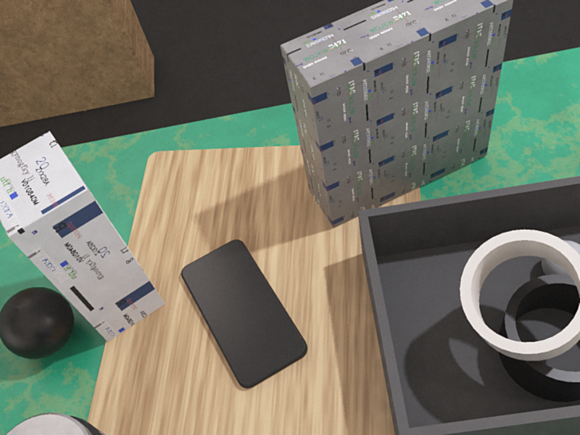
> What's the depth of the box at column 394, row 97 in this frame (centimetres)?
54.7 cm
> the camera and the spot at pixel column 245, row 80 more than 90 cm apart? True or false?
true
> depth from camera for the spot at pixel column 43, row 428
(Unit: centimetres)
45.9 cm
> What is the direct line distance between the phone at column 243, row 314 and the ball at column 35, row 322 (centimetres)?
18.5 cm
